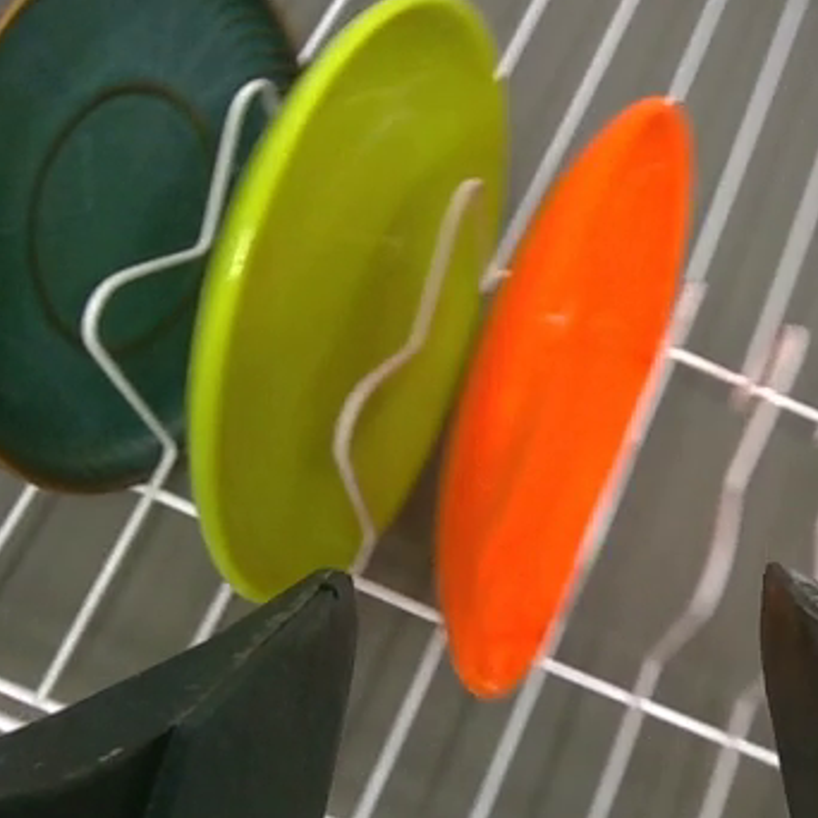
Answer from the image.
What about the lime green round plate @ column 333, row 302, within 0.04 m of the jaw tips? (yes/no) No.
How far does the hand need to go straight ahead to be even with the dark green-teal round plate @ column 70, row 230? 0.095 m.
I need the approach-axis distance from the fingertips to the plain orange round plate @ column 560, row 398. 0.067 m.
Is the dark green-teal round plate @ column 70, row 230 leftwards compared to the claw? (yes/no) Yes.
